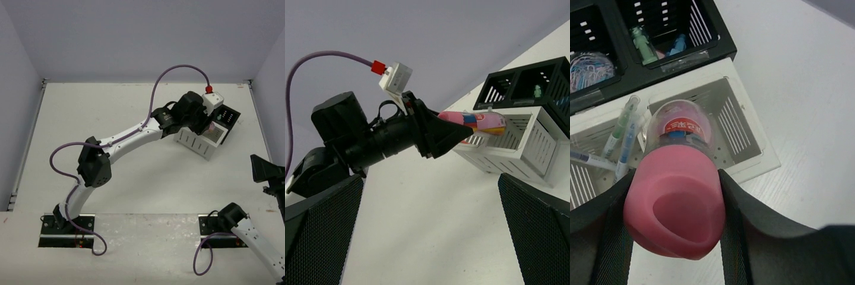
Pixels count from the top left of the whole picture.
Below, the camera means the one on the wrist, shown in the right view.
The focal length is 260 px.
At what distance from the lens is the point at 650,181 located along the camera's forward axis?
0.325 feet

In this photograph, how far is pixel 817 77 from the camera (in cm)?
38.7

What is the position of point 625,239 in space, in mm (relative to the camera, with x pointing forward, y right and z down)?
(102, -35, 39)

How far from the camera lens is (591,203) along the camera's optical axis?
0.091 metres

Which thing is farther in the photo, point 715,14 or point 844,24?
point 844,24

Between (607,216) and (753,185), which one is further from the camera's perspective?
(753,185)

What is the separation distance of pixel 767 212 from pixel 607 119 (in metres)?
0.170

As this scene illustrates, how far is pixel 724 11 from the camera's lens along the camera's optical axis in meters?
0.389

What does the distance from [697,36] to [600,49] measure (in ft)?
0.364

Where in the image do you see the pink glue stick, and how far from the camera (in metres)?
(673, 213), 0.100 metres

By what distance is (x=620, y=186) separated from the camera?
0.110 metres

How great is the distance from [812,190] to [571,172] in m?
0.295

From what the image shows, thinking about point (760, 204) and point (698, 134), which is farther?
point (698, 134)

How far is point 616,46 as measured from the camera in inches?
8.80

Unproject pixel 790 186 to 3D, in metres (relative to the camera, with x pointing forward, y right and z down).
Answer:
(0.354, 0.103, 0.058)

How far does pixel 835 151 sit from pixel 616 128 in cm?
29.5

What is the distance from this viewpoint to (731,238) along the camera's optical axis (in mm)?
89

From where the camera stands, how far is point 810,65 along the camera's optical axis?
1.276 ft
